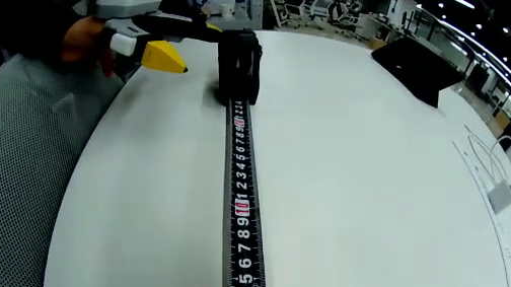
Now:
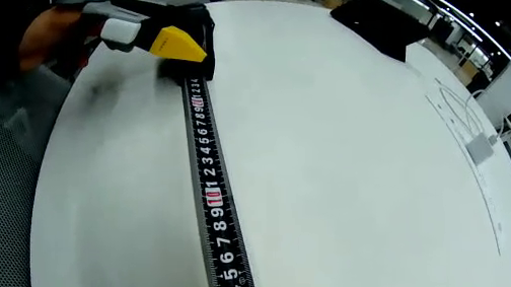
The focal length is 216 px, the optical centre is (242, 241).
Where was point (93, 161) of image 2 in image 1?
[134, 159]
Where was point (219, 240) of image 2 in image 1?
[240, 246]
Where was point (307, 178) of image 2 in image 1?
[331, 206]
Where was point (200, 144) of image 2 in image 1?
[236, 160]
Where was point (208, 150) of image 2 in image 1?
[243, 166]
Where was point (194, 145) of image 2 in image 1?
[230, 160]
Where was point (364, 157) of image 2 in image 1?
[388, 193]
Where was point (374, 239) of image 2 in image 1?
[389, 272]
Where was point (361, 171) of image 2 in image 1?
[383, 206]
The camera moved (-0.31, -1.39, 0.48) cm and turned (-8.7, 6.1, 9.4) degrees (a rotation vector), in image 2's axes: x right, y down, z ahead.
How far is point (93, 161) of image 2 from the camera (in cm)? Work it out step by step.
Same point in image 1: (134, 159)
Lens distortion: too large to triangulate
Depth by eye ≈ 15.3 cm
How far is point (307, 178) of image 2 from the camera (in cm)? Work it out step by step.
Same point in image 1: (331, 206)
Lens distortion: too large to triangulate
Depth by eye ≈ 15.2 cm
